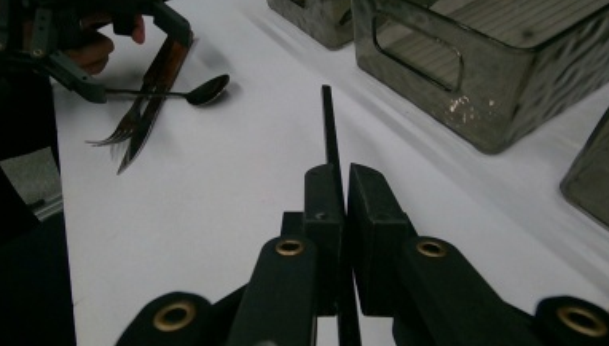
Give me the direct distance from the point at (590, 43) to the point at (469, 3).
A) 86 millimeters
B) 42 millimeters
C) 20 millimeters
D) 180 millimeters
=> D) 180 millimeters
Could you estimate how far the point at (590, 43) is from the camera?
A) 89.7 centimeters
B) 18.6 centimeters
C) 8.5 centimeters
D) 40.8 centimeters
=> B) 18.6 centimeters
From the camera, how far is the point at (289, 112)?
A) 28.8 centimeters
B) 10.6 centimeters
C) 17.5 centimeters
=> A) 28.8 centimeters
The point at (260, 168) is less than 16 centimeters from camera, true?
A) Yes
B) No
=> B) No
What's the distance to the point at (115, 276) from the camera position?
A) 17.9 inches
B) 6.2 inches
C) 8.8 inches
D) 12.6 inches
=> C) 8.8 inches
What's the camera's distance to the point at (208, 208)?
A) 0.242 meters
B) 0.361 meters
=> A) 0.242 meters
